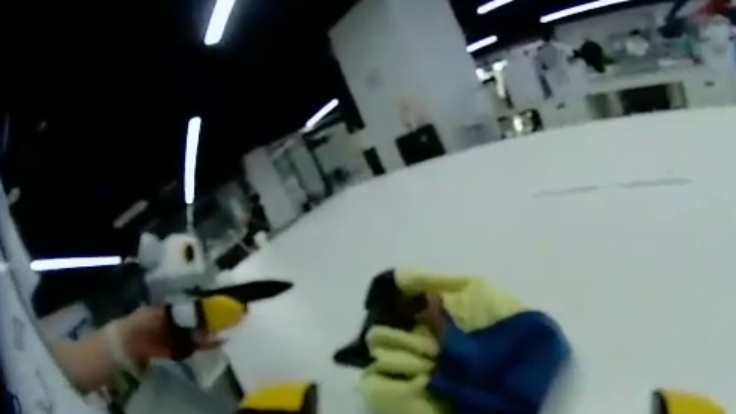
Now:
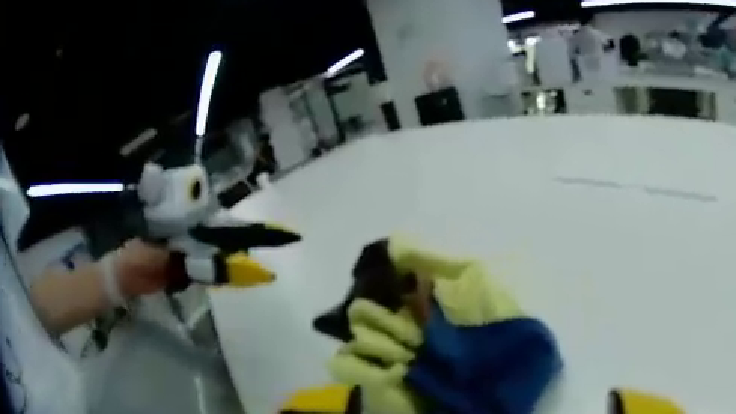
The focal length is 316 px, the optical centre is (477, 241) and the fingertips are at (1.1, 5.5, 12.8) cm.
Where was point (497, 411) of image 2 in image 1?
[516, 400]
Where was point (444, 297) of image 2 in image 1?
[453, 308]
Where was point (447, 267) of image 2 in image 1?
[451, 283]
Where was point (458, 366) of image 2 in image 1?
[474, 366]
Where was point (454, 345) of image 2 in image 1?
[469, 349]
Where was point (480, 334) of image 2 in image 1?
[490, 335]
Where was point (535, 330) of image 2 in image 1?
[537, 321]
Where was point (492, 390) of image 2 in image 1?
[509, 382]
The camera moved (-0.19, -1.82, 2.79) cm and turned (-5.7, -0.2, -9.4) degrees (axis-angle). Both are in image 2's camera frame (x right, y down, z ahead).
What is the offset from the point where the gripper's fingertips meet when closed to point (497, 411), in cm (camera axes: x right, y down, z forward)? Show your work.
In image 1: (516, 400)
Lens distortion: too large to triangulate
Depth by eye ~ 18.4 cm
Right of the camera ~ 1.3 cm
Down from the camera ~ 11.0 cm
Offset = (right, down, depth) - fingertips = (1.3, 11.0, 18.4) - (1.1, 5.5, 12.8) = (0.2, 5.5, 5.6) cm
Between the fingers? no
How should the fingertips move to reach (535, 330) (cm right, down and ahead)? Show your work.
In image 1: (537, 321)
Lens distortion: small
Without the rotation = (537, 321) rotated by (5.7, 0.2, 9.4) degrees = (526, 297)
Disparity in y = 297 - 330 = -33 px
Pixels from centre = 297 - 241 = 56 px
Depth = (focal length * move down - pixels from centre * move ahead) / disparity = (316 * (-1.82) - 56 * 2.79) / (-33) = (-575.12 - 156.24) / (-33) = -731.36 / (-33) = 22.2 cm
Right of the camera ~ 4.2 cm
Down from the camera ~ 6.5 cm
Offset = (right, down, depth) - fingertips = (4.2, 6.5, 22.2) - (1.1, 5.5, 12.8) = (3.1, 1.0, 9.4) cm
Between the fingers? no
